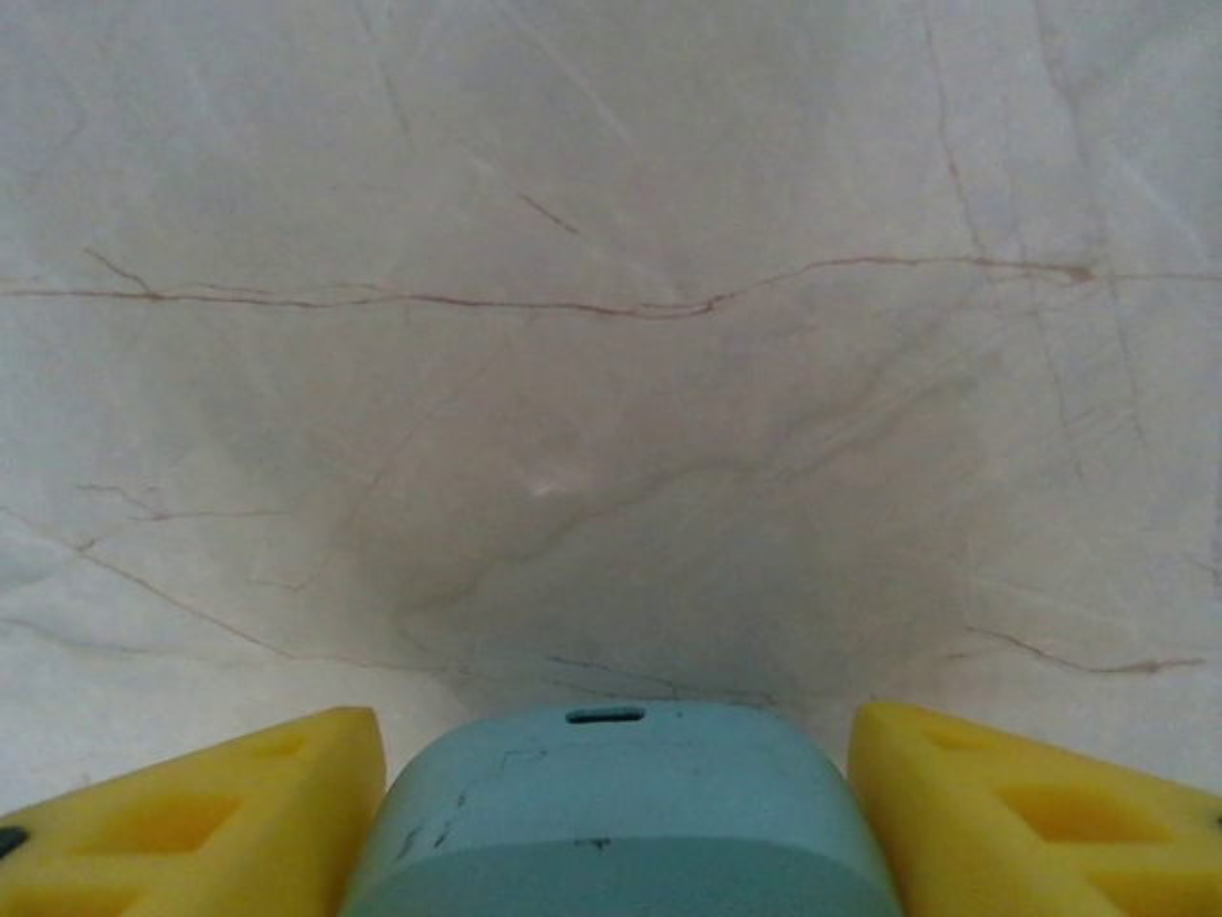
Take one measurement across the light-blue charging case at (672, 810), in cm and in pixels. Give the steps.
Actual size ~ 4.8 cm
Edge pixels: (380, 810), (858, 810)
Apparent size = 858 - 380 = 478 px
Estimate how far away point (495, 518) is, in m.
0.091
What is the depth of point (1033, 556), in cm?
8.8
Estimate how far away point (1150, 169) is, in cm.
6.8
